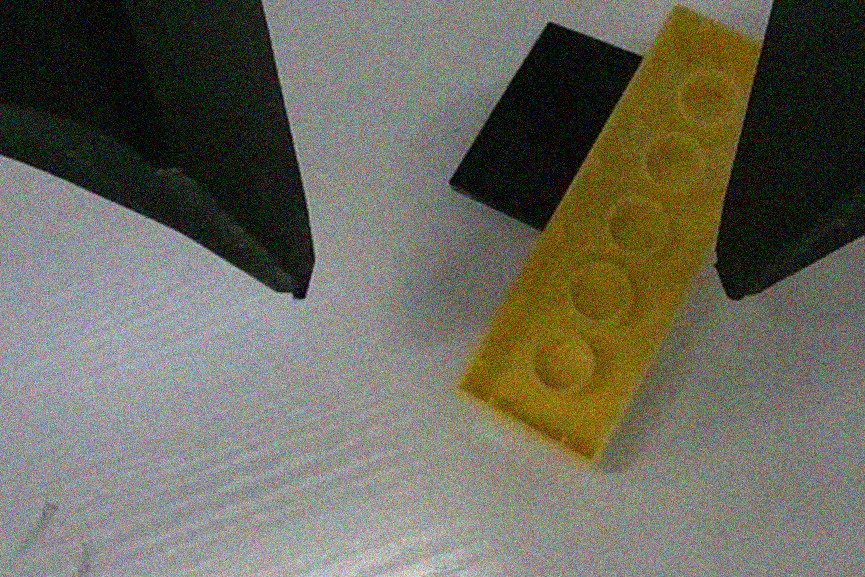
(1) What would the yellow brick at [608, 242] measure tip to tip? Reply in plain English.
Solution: About 9.2 centimeters, I think.
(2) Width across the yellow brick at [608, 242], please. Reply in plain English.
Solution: 3.1 centimeters, roughly.
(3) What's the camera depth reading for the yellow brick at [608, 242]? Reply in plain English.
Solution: I'd estimate 16.1 centimeters.
